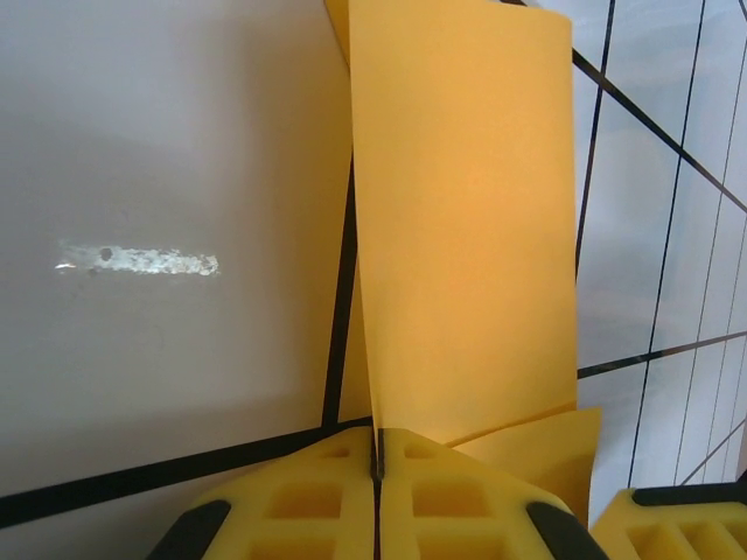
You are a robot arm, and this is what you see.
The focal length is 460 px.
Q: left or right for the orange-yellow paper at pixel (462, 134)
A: right
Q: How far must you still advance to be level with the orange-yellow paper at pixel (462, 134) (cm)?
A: 3.6 centimeters
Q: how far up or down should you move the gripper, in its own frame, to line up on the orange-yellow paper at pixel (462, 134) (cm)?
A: up by 5.6 centimeters
